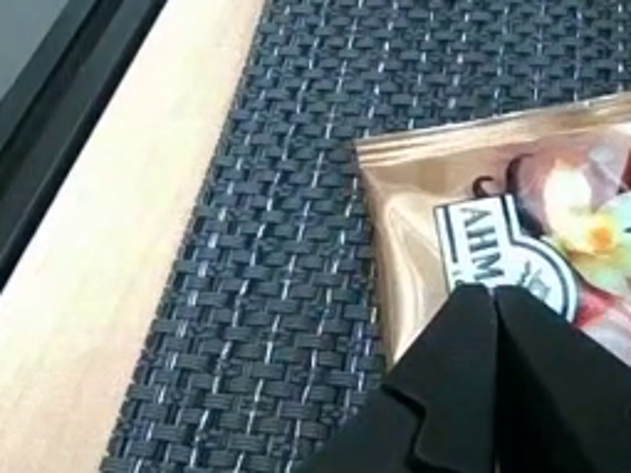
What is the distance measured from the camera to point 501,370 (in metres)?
0.087

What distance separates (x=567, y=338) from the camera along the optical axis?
8.4cm

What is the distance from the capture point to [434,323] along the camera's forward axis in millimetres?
90

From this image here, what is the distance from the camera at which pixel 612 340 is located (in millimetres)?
86

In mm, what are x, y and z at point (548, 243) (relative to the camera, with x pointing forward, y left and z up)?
(93, -28, -1)

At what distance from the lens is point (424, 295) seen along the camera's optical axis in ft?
0.302

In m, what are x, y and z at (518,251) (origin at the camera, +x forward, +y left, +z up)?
(0.093, -0.024, -0.002)

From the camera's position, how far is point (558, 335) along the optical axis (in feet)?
0.278

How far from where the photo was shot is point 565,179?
9.7 centimetres

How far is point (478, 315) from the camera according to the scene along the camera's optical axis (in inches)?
3.56

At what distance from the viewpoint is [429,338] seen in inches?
3.40

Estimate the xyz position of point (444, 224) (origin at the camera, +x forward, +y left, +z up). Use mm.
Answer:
(97, -16, 2)
